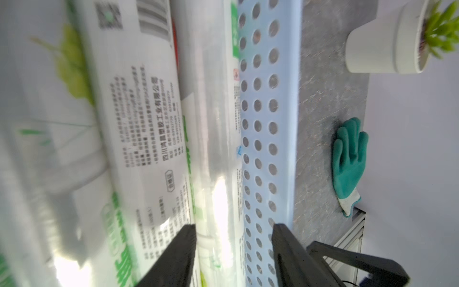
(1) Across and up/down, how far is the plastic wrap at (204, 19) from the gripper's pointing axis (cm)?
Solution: Left by 1.5 cm and up by 10.5 cm
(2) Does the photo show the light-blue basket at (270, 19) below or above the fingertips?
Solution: Above
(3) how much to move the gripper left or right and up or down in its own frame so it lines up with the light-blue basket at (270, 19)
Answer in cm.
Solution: Right by 2.5 cm and up by 10.6 cm
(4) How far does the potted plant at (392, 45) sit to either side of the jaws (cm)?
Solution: Right by 22.2 cm
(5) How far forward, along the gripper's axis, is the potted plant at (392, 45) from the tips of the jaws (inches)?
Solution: About 7.4 in
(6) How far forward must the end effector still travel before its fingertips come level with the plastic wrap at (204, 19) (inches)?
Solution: About 2.1 in
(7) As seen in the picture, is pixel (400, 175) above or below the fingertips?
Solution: Above
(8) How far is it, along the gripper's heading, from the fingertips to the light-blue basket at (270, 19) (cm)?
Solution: About 6.1 cm
